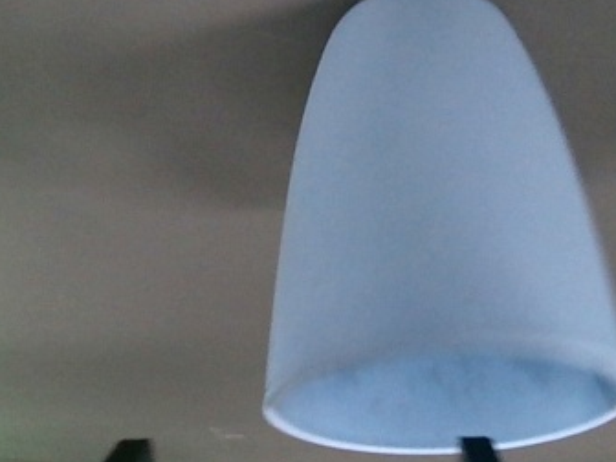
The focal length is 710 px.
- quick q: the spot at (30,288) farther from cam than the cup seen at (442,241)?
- Yes
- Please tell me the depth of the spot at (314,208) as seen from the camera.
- ~15.2 centimeters
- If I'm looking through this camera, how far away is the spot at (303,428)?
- ~15.6 centimeters
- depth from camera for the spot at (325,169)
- ~15.5 centimeters
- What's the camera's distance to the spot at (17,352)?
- ~39.4 centimeters
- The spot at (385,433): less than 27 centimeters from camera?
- Yes
